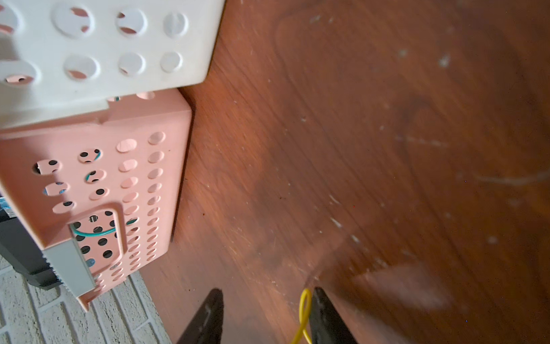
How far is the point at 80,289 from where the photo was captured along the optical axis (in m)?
0.152

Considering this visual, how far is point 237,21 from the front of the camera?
0.089 metres

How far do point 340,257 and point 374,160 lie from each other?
0.126 feet

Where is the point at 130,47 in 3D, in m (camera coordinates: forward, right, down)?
(0.074, -0.048, -0.038)

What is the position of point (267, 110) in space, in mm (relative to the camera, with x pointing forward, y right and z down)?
(91, -3, -23)

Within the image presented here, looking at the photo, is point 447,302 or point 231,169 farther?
point 231,169

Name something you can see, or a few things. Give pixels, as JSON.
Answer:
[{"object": "yellow cable", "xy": [303, 320]}]

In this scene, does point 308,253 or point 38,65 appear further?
point 308,253

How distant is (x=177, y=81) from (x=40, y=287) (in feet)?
2.096

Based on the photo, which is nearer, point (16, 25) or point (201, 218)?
point (16, 25)

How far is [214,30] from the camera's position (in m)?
0.093

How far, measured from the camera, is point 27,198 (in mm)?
86

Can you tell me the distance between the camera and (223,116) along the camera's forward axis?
112mm

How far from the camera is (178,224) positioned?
0.678ft

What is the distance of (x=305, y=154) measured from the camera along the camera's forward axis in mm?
84

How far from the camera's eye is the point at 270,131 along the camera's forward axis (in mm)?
93

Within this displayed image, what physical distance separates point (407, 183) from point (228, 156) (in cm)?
8.3

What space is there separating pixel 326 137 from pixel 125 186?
0.376ft
